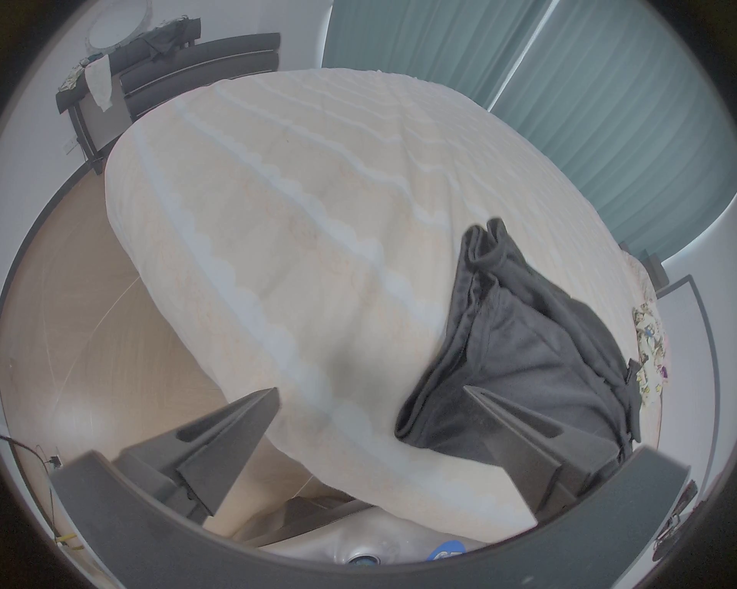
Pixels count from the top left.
the camera and pixel [376, 317] more than 20 centimetres apart? (yes/no)
=> no
Measured from the camera, is pixel [313, 369] farther than pixel [279, 158]? (yes/no)
=> no
As seen in the photo, which lies farther from the camera: pixel [486, 186] or pixel [370, 232]?
=> Pixel [486, 186] lies farther out.
What's the z-distance of pixel [367, 110] from the camera in centimeters? Roughly is fine.
=> Estimated at 26 centimetres.
